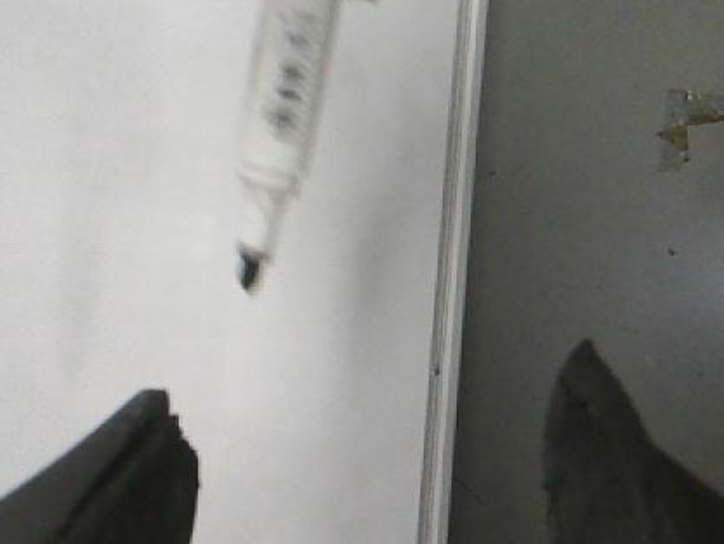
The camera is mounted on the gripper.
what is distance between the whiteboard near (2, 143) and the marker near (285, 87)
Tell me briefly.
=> ~6.6 inches
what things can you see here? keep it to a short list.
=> a white pen-like object with a dark tip, a white board, a grey surface, a piece of tape, gripper fingers
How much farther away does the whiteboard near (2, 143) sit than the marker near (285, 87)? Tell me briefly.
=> The whiteboard near (2, 143) is 5.0 inches farther back.
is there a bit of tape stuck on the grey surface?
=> yes, at the right
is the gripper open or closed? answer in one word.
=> open
